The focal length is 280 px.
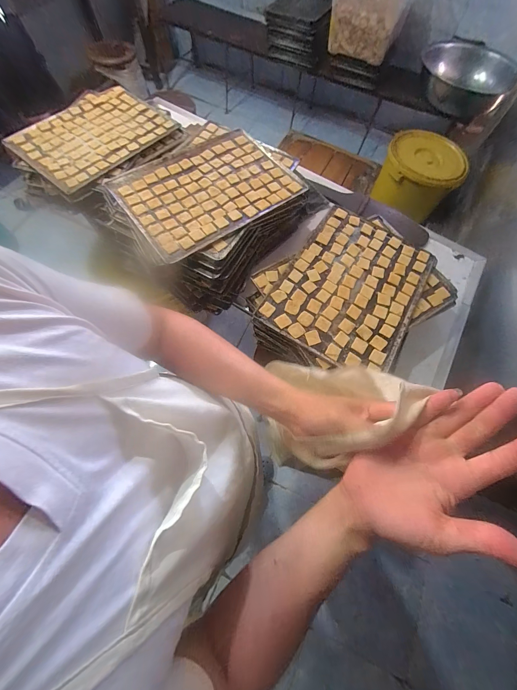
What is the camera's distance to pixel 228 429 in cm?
38.4

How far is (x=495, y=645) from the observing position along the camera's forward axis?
3.901 feet

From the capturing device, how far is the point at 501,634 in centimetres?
120.0

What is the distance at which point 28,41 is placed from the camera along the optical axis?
126.6 cm

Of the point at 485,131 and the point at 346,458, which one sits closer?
the point at 346,458

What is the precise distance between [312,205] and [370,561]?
60.37 inches

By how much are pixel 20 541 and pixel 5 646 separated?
40mm

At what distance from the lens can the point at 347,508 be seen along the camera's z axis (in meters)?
0.302

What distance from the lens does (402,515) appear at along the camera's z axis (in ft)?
0.848

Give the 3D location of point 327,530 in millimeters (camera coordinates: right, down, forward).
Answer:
(76, 194, 309)

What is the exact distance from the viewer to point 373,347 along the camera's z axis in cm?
64.3

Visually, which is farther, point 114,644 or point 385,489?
point 385,489

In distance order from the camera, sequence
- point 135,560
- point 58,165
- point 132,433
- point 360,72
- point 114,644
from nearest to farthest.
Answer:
point 114,644
point 135,560
point 132,433
point 58,165
point 360,72

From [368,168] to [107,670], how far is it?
2.554m

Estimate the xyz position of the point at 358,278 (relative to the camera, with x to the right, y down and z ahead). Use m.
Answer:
(0.270, -0.182, 0.709)

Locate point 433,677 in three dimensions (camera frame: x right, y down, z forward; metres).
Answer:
(0.693, 1.283, 1.167)

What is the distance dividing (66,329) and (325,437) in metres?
0.272

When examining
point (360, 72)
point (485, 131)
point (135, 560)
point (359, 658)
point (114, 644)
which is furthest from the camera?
point (360, 72)

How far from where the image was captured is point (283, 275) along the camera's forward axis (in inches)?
27.52

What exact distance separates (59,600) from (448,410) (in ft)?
1.062

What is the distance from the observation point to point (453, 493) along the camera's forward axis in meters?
0.249

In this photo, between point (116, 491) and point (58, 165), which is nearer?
point (116, 491)

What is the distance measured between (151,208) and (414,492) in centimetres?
78.4
